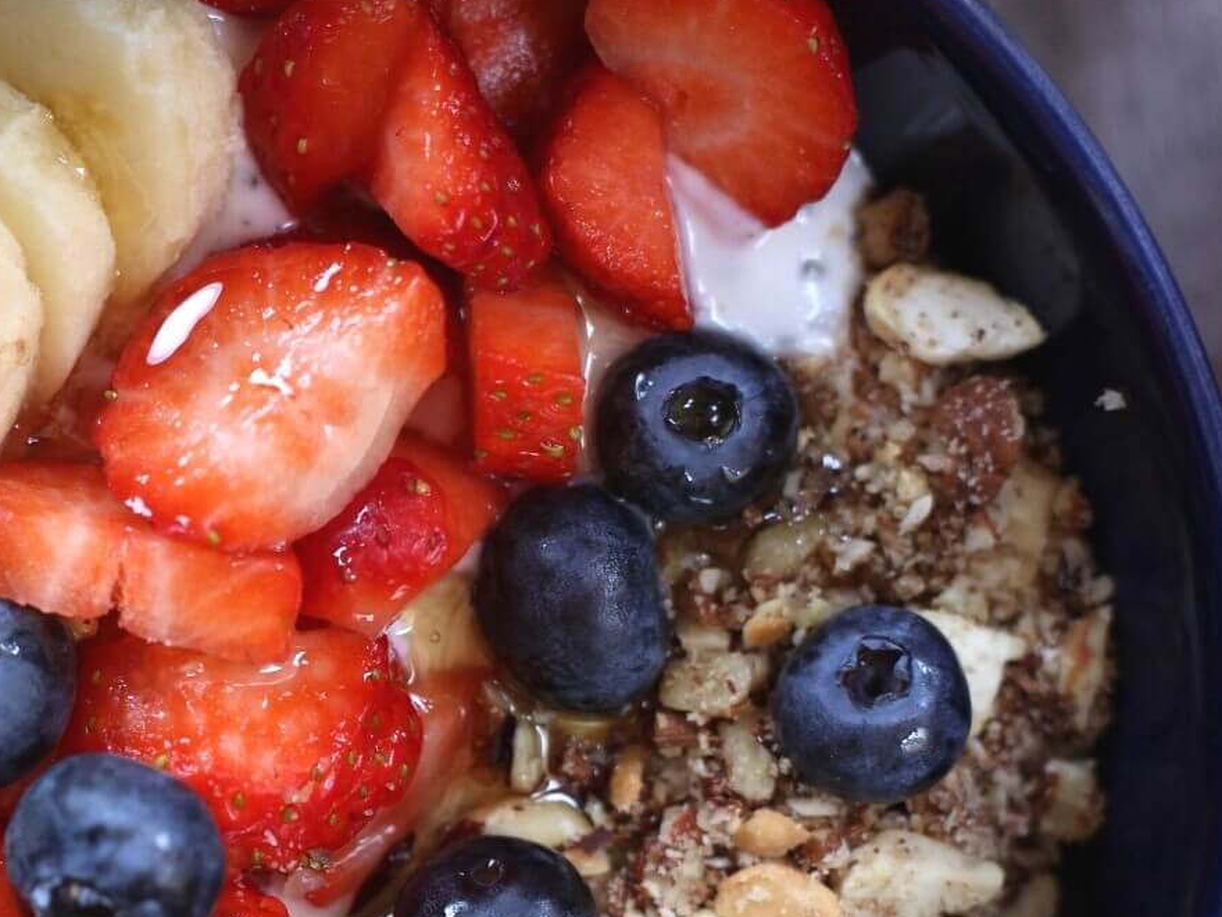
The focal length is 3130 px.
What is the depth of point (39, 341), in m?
0.232
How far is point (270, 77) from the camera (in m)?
0.231
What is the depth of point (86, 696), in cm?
23.6
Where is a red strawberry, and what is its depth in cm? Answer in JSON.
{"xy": [260, 735], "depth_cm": 23.1}
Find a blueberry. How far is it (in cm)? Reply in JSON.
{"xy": [574, 596], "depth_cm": 22.7}
